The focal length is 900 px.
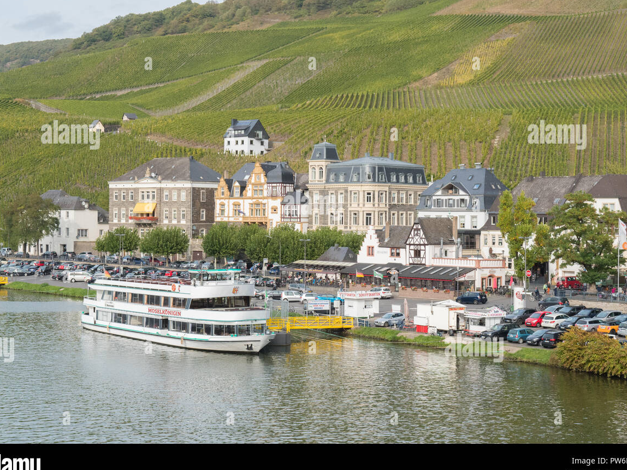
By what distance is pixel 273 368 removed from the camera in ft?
180

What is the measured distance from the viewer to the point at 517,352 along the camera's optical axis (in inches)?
2217

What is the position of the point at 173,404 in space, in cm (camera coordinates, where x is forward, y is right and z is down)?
(4587, -717, 866)

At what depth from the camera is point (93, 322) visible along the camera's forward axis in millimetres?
71892

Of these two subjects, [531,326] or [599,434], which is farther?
[531,326]

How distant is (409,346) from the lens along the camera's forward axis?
61.2 metres

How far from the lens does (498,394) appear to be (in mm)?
47102

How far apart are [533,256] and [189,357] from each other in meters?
34.4

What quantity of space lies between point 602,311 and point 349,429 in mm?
30588

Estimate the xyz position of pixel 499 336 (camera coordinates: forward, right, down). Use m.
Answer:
(59.53, 12.35, 6.74)

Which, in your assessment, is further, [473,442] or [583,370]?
[583,370]

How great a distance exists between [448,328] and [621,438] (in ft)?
77.3

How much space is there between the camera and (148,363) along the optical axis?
5715 cm

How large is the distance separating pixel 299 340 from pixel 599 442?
98.3 ft

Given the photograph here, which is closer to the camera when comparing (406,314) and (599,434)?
(599,434)

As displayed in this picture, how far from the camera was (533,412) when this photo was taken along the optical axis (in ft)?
143

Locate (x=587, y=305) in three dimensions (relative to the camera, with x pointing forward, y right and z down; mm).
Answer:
(68847, 21072, 5410)

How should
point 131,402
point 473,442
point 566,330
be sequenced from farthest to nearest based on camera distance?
point 566,330, point 131,402, point 473,442

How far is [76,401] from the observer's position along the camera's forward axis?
4646 centimetres

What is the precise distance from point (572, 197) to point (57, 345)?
4339cm

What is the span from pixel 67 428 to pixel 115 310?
28.9 m

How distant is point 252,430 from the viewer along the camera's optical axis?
1612 inches

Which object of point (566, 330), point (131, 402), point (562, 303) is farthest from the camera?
point (562, 303)
